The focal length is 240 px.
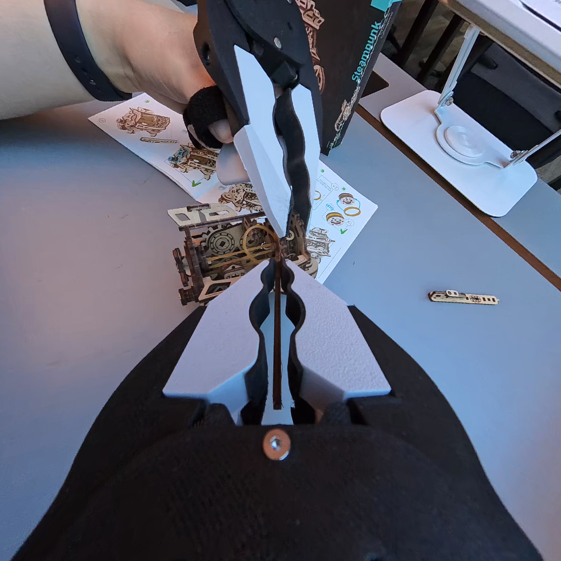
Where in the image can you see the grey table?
(91,303)

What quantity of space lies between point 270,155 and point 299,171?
0.03 metres

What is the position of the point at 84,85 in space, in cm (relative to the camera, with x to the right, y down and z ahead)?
(-15.5, -15.4, 18.6)

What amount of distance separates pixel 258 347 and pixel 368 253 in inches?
8.29

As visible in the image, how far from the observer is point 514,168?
35.5cm

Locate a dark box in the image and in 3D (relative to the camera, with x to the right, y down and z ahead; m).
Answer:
(355,76), at (0.069, -0.189, 0.217)

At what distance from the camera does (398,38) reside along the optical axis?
195.0cm

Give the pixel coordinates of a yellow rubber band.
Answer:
[240, 253]

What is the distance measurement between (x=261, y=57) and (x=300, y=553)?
21.3cm

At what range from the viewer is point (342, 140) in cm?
30.2

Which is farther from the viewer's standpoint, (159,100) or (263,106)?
(159,100)

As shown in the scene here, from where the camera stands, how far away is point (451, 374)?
0.22m

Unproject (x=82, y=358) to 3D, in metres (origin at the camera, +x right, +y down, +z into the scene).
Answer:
(-0.144, 0.057, 0.171)

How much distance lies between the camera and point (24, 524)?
0.14m

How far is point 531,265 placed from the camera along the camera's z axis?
29.1 centimetres

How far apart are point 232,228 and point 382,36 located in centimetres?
21.5

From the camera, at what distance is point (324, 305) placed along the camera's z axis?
96 millimetres

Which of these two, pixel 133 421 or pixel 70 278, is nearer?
pixel 133 421

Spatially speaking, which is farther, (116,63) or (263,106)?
(116,63)

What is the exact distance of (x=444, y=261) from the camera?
26.9 cm
